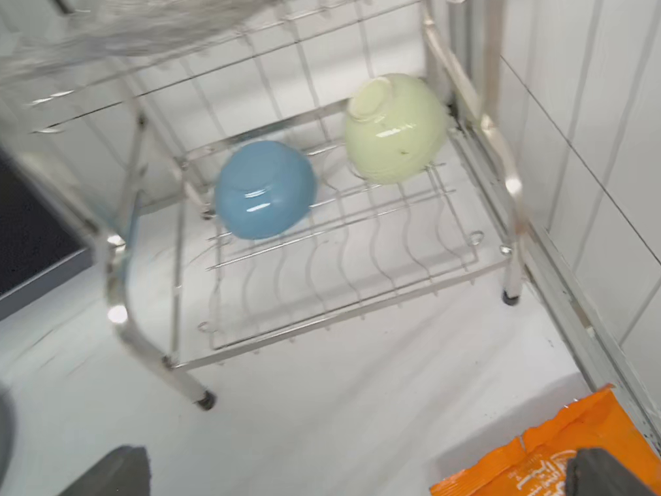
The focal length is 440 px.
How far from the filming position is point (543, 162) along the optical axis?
447mm

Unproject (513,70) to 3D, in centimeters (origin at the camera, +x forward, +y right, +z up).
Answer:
(44.2, 19.5, 17.6)

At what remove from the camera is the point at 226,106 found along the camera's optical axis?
0.55 m

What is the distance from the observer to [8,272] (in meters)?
0.33

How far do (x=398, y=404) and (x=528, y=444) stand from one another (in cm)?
11.3

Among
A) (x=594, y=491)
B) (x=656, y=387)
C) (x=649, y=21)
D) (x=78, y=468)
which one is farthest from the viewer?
(x=78, y=468)

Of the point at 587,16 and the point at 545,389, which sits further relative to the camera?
the point at 545,389

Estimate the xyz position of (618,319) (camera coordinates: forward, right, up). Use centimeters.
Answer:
(39.6, 27.1, -6.2)

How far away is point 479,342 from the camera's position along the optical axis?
0.41 metres

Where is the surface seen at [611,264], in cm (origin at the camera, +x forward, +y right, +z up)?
(38.0, 25.5, -1.4)

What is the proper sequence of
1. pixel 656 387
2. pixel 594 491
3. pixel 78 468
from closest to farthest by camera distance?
pixel 594 491
pixel 656 387
pixel 78 468

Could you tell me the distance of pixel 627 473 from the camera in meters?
0.08

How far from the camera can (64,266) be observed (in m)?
0.34

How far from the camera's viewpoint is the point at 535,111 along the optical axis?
42.3cm

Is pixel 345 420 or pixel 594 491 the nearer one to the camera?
pixel 594 491

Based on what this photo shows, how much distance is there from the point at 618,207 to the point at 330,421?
30.2 cm

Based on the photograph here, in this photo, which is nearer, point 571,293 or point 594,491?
point 594,491

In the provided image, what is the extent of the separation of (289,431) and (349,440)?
2.26 inches

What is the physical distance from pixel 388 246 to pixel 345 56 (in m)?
0.23

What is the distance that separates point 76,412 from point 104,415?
0.03m

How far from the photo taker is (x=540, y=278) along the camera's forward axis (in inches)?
17.04

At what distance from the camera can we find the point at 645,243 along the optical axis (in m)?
0.32

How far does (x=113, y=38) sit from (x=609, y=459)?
20.5 cm
